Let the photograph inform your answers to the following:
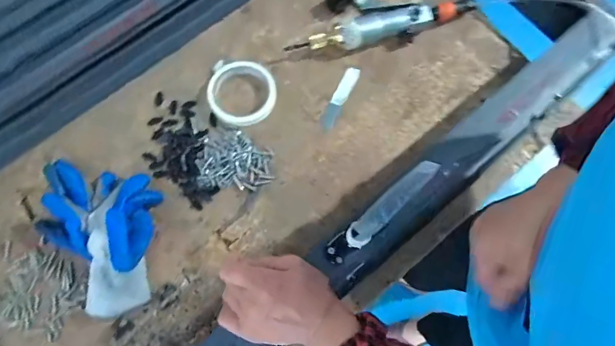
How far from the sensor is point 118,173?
21.27 inches

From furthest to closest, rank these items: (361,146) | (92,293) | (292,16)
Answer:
1. (292,16)
2. (361,146)
3. (92,293)

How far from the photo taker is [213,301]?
48.9cm

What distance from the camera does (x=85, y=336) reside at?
1.577 feet

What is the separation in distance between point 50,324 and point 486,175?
591mm

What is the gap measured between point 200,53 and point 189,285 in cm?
33.2

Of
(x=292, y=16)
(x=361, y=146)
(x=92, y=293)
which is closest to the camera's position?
(x=92, y=293)

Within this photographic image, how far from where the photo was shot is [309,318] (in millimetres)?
392

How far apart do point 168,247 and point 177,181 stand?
0.294 feet

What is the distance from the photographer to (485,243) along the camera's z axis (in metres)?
0.373

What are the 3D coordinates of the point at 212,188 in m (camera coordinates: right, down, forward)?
(-0.129, 0.021, 0.526)

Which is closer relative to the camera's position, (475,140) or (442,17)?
(475,140)

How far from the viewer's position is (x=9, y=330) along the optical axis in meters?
0.485

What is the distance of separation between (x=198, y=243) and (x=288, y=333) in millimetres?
187

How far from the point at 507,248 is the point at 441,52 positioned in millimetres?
339

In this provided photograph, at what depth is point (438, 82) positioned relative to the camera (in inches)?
22.61

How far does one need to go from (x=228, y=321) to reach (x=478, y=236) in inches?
10.58

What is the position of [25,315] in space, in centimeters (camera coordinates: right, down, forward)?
(-34.8, 17.6, 47.7)

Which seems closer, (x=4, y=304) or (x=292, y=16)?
(x=4, y=304)

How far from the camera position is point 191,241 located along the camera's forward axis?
51.2 centimetres

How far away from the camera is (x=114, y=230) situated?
1.477ft

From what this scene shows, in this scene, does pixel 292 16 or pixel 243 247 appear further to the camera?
pixel 292 16

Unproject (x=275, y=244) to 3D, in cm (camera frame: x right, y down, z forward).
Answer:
(-4.2, 9.6, 51.4)
